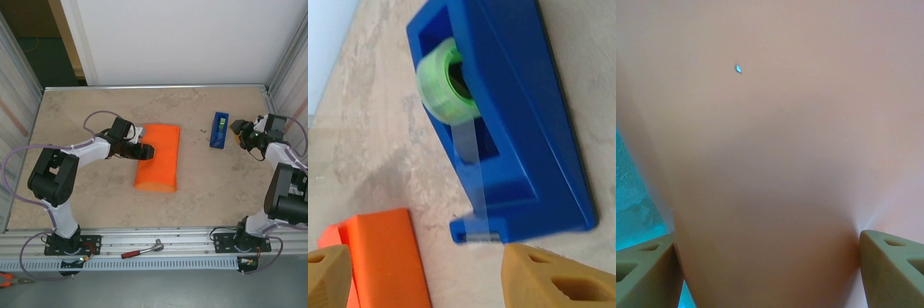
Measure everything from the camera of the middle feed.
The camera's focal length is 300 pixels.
required lateral move for the paper near (385,273): Left
L/R offset from the gripper to the green roll near (446,83): Right 9 mm
gripper advance to level with the green roll near (446,83): 83 mm
fingertip advance needed to reach the paper near (385,273): 136 mm
